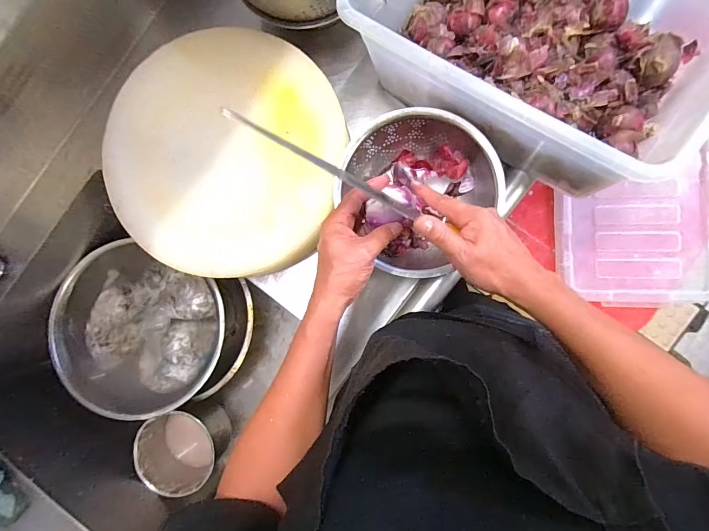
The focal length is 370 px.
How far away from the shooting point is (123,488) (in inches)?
28.27

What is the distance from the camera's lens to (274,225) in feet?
1.711

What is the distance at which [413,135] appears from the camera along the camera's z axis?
0.560 metres

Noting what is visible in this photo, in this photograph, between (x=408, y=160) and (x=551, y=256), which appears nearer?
(x=408, y=160)

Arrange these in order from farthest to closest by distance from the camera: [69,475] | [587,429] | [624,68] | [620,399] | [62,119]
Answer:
[69,475] > [62,119] > [624,68] > [620,399] > [587,429]

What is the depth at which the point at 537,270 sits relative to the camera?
358 mm

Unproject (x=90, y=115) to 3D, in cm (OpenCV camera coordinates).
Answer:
(-44.2, -25.1, 62.6)

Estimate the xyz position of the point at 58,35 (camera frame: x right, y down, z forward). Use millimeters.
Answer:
(-426, -331, 537)

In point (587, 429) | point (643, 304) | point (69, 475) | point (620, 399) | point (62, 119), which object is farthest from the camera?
point (643, 304)

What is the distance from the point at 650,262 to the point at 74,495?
3.890ft

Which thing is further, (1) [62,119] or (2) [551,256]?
(2) [551,256]

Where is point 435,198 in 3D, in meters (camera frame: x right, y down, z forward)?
(0.086, -0.072, 0.397)

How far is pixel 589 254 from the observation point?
0.783 meters

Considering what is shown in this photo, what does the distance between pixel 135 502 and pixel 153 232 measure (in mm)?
546

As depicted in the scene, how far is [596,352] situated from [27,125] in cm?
80.5

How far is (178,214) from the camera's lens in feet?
1.783

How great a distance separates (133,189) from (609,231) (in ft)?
2.929

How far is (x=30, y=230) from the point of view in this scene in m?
0.660

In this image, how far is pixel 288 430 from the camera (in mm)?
366

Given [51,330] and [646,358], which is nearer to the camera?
[646,358]

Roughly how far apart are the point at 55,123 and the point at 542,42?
2.425 ft

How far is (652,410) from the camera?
0.309m

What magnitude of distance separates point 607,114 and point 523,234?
0.357m
